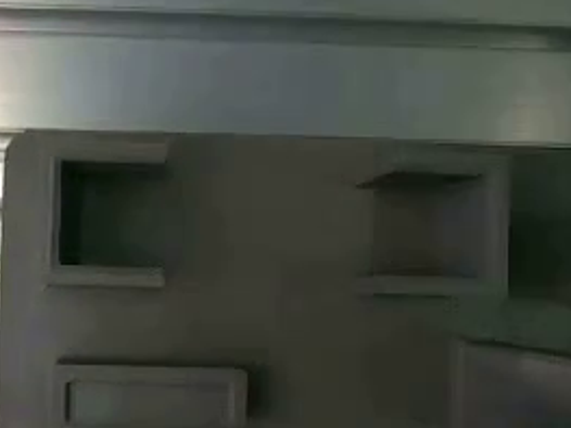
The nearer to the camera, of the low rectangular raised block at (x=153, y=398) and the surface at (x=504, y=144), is the low rectangular raised block at (x=153, y=398).
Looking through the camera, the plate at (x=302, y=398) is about 0.270 metres away.
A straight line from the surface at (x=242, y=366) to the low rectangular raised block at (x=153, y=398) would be 0.032 metres long.
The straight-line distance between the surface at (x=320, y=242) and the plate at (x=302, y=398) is 0.049 metres.
